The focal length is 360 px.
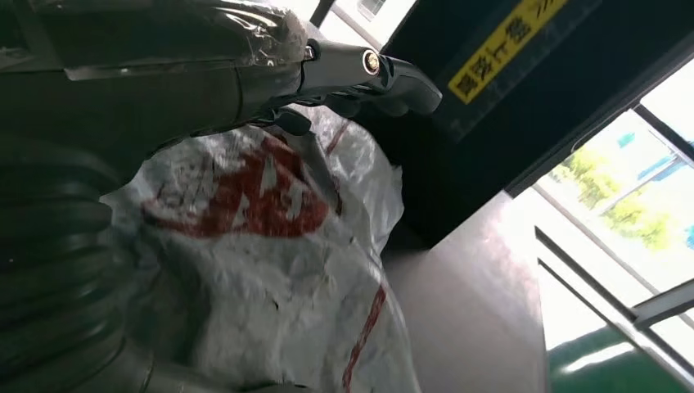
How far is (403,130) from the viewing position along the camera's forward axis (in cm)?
31.7

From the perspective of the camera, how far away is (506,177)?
0.980 ft
